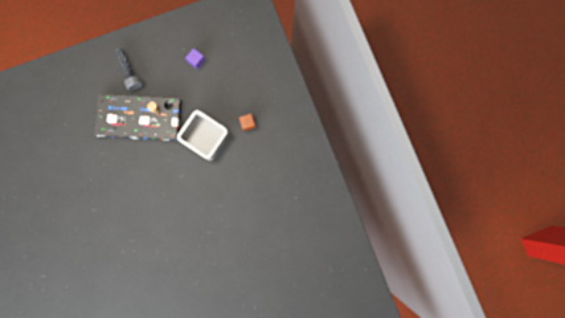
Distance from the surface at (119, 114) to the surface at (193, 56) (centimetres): 22.3
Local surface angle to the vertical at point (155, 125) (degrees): 90
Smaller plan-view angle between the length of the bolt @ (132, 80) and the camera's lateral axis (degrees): 65
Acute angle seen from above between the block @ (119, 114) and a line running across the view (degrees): 3
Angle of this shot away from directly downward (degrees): 5
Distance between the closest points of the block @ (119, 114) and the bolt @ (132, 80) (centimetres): 1.6
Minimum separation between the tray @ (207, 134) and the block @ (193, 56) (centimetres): 11.4
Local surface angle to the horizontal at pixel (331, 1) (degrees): 89
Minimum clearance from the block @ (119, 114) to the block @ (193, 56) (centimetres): 8.7
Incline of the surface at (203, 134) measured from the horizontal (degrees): 0
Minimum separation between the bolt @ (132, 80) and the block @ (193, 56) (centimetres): 11.9
